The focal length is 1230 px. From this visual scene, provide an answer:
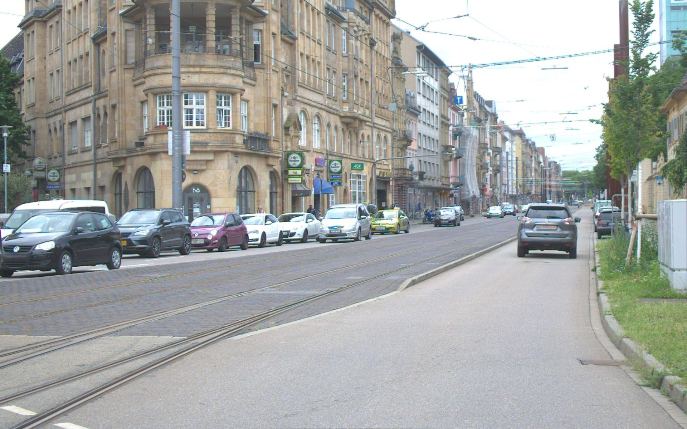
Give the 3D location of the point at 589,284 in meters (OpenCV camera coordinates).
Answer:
(4.98, 1.49, 24.63)

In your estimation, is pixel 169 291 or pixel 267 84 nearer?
pixel 169 291

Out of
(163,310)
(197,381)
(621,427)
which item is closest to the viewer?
(621,427)

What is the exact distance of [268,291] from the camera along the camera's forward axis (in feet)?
69.3

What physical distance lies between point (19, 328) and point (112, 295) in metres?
5.52

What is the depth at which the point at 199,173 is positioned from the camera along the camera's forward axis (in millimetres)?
62001

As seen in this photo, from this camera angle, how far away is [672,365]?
10978 mm

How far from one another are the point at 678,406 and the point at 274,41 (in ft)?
199

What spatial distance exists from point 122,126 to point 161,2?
9.83 metres

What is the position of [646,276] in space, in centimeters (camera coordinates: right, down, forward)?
(583, 126, 2342)

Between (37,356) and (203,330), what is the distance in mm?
2704

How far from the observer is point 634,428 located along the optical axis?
8.45 meters

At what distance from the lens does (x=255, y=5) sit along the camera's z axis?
6495 centimetres

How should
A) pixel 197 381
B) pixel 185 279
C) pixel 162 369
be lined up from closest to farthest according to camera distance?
pixel 197 381 < pixel 162 369 < pixel 185 279

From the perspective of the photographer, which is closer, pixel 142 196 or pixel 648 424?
pixel 648 424

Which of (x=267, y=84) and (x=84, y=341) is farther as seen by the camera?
(x=267, y=84)

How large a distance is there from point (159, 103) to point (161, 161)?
3.25 m

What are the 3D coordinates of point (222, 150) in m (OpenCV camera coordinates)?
(-6.01, -2.98, 61.87)

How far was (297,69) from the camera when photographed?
250 feet

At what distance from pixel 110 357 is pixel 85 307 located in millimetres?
6274

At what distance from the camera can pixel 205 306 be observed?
18.1 meters

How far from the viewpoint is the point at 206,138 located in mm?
61414

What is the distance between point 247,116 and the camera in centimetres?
6283
